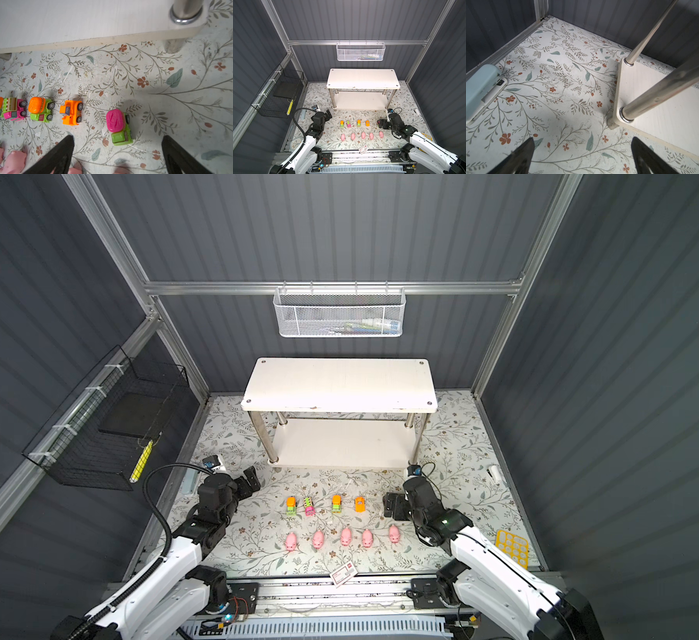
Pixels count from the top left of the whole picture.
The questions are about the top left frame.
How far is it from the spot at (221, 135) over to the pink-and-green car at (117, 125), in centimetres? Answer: Around 13.4cm.
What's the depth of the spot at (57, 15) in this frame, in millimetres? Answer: Around 168mm.
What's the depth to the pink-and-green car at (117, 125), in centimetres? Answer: Around 13.6cm.
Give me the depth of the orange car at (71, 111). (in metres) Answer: Around 0.180m.
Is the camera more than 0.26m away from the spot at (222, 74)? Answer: No.
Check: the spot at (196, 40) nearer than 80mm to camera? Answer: No.
